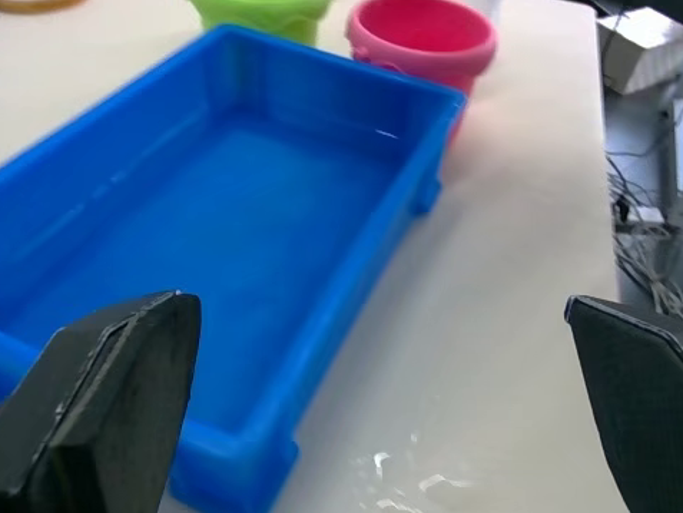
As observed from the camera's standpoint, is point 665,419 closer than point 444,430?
Yes

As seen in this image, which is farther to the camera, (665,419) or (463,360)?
(463,360)

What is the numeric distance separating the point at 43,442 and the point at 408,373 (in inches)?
8.61

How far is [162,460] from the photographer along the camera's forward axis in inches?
3.15

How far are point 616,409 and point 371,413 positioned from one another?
17.4 centimetres

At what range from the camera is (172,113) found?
359mm

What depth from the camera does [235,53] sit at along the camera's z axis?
393 mm

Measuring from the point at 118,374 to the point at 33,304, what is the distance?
24.2cm

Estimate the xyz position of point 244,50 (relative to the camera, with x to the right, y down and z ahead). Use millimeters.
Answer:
(-66, -139, 390)

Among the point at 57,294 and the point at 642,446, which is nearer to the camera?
the point at 642,446

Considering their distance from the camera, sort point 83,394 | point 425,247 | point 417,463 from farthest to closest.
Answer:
point 425,247, point 417,463, point 83,394

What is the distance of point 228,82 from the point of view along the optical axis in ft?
1.326

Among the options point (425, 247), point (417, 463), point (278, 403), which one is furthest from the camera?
point (425, 247)

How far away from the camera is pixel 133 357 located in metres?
0.070

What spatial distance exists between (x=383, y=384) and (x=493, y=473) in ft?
0.204

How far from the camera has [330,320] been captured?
0.661ft

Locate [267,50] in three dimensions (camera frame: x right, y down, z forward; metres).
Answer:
(-0.050, -0.137, 0.384)

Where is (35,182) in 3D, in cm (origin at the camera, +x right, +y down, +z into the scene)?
(-14.2, -3.4, 26.7)

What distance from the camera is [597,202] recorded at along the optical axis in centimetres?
39.7

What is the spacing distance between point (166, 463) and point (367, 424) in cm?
16.9

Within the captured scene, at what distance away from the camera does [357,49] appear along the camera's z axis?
0.379 metres

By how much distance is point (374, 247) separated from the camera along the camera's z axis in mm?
231

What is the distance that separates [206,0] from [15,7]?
25.6 cm
